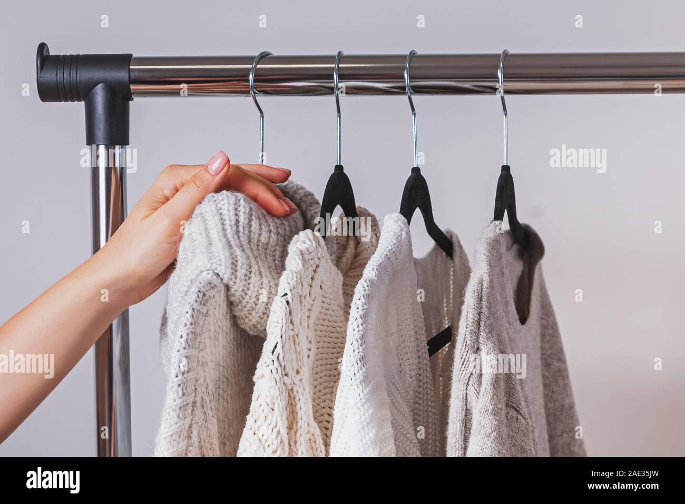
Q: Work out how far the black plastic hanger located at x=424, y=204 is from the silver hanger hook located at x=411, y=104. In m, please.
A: around 0.080 m
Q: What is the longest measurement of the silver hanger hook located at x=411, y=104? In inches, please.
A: around 3.5 in
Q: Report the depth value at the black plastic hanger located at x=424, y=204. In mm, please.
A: around 759 mm
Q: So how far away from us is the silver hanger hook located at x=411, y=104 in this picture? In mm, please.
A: around 764 mm
